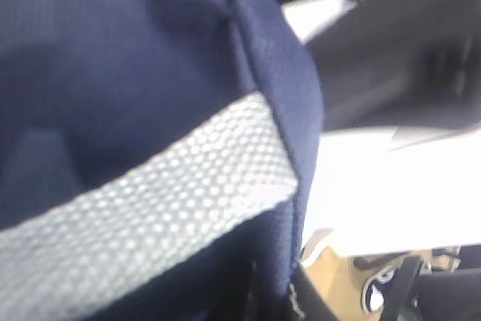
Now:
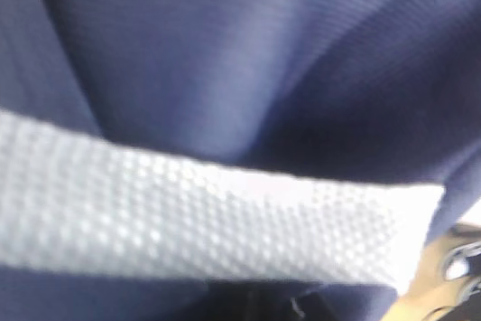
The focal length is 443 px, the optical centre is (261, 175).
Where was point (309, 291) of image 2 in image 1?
moved
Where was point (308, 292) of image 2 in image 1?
moved
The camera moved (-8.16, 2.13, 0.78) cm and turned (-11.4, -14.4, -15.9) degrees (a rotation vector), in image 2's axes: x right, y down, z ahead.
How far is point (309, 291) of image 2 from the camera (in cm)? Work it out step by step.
Same point in image 1: it moved, so can't triangulate
Estimated depth: about 9.6 cm
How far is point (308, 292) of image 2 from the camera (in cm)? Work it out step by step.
Same point in image 1: it moved, so can't triangulate
Estimated depth: about 9.7 cm
